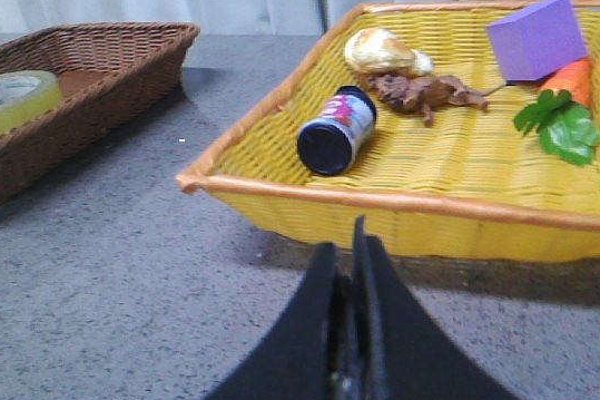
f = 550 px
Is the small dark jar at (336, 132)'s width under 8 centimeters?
Yes
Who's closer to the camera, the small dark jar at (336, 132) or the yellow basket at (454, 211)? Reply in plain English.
Pretty sure it's the yellow basket.
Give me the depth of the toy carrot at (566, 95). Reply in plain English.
It's about 44.0 centimeters away.
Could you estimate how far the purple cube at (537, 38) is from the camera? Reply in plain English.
Estimated at 50.6 centimeters.
